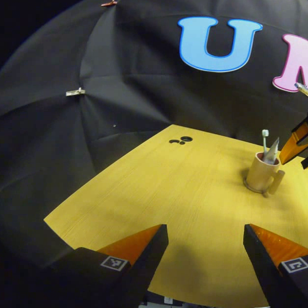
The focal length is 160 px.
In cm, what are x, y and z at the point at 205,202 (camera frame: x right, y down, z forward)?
(12.1, 13.4, 35.0)

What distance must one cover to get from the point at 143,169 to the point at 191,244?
0.933 feet

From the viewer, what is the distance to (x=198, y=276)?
0.185m

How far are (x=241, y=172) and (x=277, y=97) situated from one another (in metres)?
0.380

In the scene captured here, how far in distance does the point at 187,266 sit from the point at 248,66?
2.337ft

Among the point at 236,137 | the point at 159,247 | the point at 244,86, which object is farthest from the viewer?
the point at 236,137

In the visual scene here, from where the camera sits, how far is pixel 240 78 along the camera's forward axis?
0.474m

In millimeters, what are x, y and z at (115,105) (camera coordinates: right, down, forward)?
(-197, -253, 712)

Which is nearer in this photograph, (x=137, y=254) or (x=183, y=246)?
(x=137, y=254)

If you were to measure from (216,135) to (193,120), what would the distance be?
0.139 m

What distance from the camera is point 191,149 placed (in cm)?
58.7

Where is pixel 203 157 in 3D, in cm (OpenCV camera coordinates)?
(17.3, 1.6, 53.1)

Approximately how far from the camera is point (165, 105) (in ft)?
2.317

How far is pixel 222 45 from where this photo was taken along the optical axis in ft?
1.389

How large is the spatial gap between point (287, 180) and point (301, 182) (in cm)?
6.5

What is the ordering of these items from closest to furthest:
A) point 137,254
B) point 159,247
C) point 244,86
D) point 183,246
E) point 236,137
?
point 137,254
point 159,247
point 183,246
point 244,86
point 236,137

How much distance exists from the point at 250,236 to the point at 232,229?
203 mm

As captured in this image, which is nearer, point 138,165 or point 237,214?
point 237,214

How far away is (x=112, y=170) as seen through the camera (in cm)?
47.3

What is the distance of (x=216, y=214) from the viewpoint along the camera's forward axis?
312 mm

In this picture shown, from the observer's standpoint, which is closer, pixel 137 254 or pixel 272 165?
pixel 137 254

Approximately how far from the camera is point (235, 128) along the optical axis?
61.9 centimetres

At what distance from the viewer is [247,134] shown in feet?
1.973
